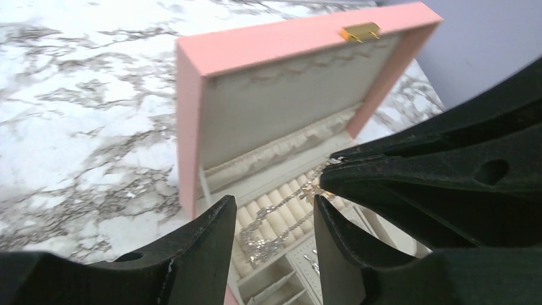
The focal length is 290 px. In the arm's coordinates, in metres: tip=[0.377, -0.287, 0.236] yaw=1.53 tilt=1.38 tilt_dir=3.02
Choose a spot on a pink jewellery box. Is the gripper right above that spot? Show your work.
Pink jewellery box: at (286, 82)
Where the gripper would land: (202, 265)
Offset right in the image ≈ 0.012 m
Offset up in the image ≈ 0.097 m
Image right, in the arm's axes = (cos(yaw), sin(yaw)) = (cos(1.53), sin(1.53)) = (0.041, 0.999)
Image up, in the arm's axes = (-sin(yaw), cos(yaw)) = (-0.999, 0.041)
Move = offset right * image right + offset up * image up = 0.012 * (0.041, 0.999) + 0.097 * (-0.999, 0.041) = (-0.096, 0.016) m
Goal = tip + move = (0.377, -0.287) + (-0.096, 0.016) = (0.281, -0.271) m
Distance to move = sqrt((-0.096)^2 + 0.016^2) = 0.097 m
Lined up (within 0.02 m)? 0.097 >= 0.02, so no
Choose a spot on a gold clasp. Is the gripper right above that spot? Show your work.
Gold clasp: at (357, 33)
Where the gripper would land: (202, 265)
Offset right in the image ≈ 0.040 m
Offset up in the image ≈ 0.106 m
Image right, in the arm's axes = (cos(yaw), sin(yaw)) = (cos(1.53), sin(1.53)) = (0.041, 0.999)
Image up, in the arm's axes = (-sin(yaw), cos(yaw)) = (-0.999, 0.041)
Move = offset right * image right + offset up * image up = 0.040 * (0.041, 0.999) + 0.106 * (-0.999, 0.041) = (-0.104, 0.044) m
Goal = tip + move = (0.377, -0.287) + (-0.104, 0.044) = (0.273, -0.243) m
Distance to move = sqrt((-0.104)^2 + 0.044^2) = 0.113 m
Lined up (within 0.02 m)? 0.113 >= 0.02, so no
